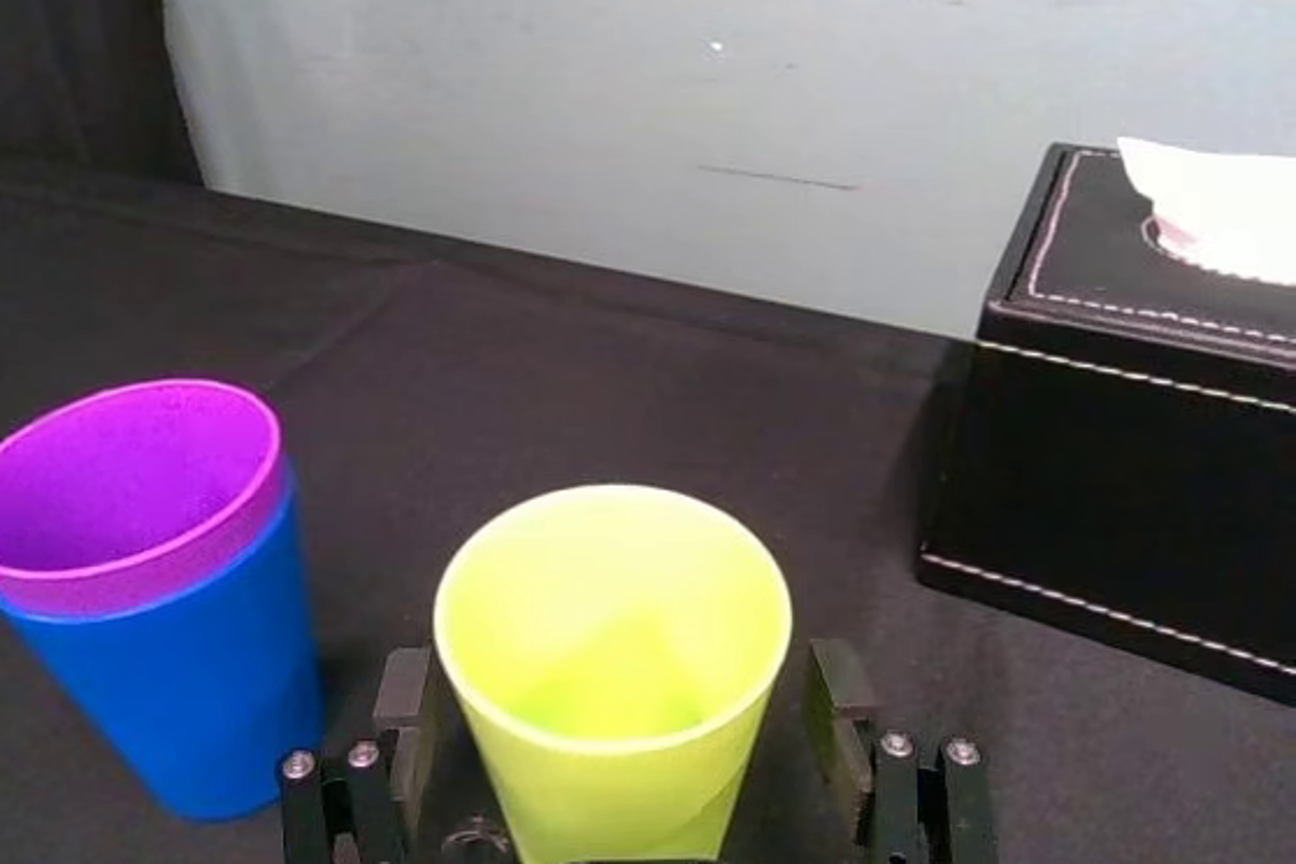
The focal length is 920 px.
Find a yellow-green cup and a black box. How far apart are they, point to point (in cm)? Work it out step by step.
Yellow-green cup: at (612, 621), depth ≈ 20.3 cm
Black box: at (1118, 495), depth ≈ 22.7 cm
Gap across the image ≈ 13.1 cm
Depth gap = 22.7 - 20.3 = 2.4 cm
Distance = √(gap across the image² + depth gap²) = √(13.1² + 2.4²) = 13.3 cm
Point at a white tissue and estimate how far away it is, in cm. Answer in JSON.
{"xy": [1220, 205], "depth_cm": 23.3}
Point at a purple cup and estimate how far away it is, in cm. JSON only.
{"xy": [117, 500], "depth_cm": 21.3}
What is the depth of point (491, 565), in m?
0.181
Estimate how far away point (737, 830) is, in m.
0.214
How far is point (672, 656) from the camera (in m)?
0.202
